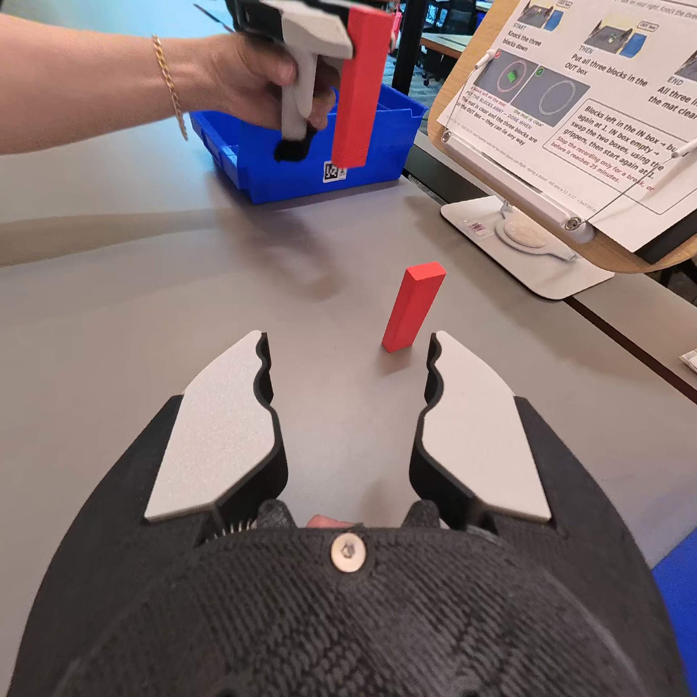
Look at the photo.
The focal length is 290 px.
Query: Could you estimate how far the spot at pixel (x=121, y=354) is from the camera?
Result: About 248 mm from the camera.
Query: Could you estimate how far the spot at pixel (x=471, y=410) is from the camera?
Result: About 84 mm from the camera.
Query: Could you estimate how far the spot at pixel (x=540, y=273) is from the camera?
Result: About 387 mm from the camera.
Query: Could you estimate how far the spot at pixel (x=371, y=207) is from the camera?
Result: About 443 mm from the camera.
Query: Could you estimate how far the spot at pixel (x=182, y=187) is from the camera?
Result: About 412 mm from the camera.
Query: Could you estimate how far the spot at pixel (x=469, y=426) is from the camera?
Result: About 79 mm from the camera.
